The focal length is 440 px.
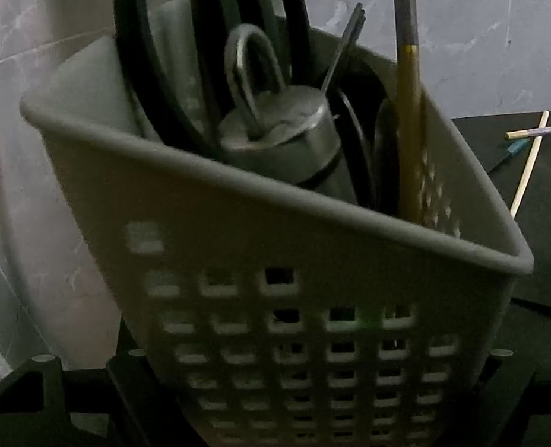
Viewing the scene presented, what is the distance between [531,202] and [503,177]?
42 mm

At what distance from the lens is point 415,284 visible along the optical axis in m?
0.065

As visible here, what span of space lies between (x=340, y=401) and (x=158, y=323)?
0.133 ft

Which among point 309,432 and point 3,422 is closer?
point 3,422

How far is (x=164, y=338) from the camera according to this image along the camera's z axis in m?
0.080

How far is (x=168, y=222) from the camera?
0.210ft

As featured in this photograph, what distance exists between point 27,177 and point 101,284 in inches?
6.43

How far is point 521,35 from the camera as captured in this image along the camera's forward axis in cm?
39.5

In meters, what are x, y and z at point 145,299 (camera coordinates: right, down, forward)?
(-0.023, 0.013, 0.075)

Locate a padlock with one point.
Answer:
(274, 126)

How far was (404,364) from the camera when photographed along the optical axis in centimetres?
7.7

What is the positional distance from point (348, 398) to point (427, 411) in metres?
0.018

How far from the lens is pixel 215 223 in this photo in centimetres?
6.3

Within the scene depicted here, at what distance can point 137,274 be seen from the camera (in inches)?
2.81

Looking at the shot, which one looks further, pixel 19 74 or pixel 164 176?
pixel 19 74

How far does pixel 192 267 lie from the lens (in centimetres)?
6.9

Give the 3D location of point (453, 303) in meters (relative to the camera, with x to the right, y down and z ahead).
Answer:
(0.028, 0.013, 0.066)

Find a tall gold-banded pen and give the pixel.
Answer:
(405, 43)

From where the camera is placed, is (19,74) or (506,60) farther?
(506,60)
